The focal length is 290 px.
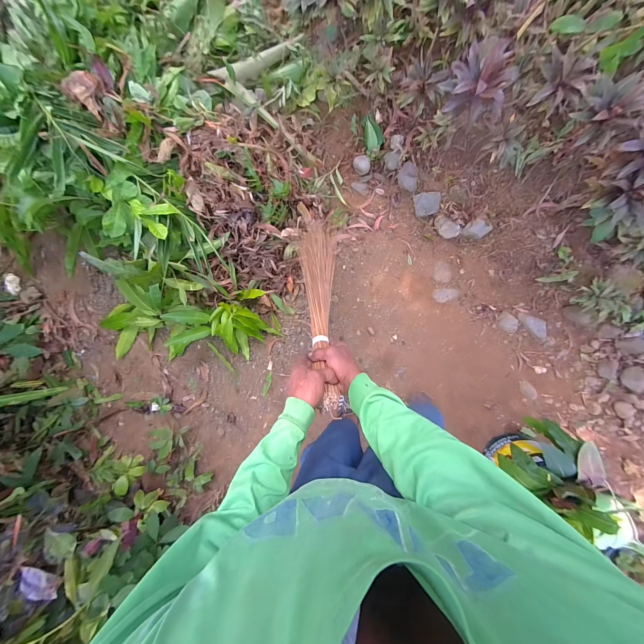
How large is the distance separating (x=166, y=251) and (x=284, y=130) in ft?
2.069

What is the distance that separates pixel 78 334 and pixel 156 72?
113.7 cm

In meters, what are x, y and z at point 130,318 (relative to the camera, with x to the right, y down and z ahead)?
(-0.866, -0.016, 1.297)

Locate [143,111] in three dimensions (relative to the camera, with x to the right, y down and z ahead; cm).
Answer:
(-57.9, -68.1, 93.0)

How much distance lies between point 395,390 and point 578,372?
768mm

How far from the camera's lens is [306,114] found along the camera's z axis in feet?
3.762

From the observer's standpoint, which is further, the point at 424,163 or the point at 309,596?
the point at 424,163

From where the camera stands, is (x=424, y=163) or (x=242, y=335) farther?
(x=242, y=335)

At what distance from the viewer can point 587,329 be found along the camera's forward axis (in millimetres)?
1162

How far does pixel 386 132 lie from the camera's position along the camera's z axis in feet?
3.570

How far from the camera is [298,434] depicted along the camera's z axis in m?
0.443

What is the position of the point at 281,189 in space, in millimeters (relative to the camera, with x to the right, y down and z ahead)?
(-141, -465, 1008)

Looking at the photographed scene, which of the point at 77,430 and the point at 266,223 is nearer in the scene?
the point at 266,223

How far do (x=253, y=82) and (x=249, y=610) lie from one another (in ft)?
4.835

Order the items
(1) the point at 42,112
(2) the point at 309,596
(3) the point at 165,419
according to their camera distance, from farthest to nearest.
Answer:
1. (3) the point at 165,419
2. (1) the point at 42,112
3. (2) the point at 309,596

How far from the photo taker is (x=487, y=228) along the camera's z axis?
1.103 m

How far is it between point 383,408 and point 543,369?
1.130 metres

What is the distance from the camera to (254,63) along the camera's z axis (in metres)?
1.030

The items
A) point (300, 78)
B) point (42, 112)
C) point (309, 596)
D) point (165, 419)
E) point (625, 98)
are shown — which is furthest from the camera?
point (165, 419)

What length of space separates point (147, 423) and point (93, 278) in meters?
0.717

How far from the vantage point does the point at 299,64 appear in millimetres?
1070

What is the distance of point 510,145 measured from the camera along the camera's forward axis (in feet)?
2.723

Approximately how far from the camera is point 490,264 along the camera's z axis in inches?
46.61
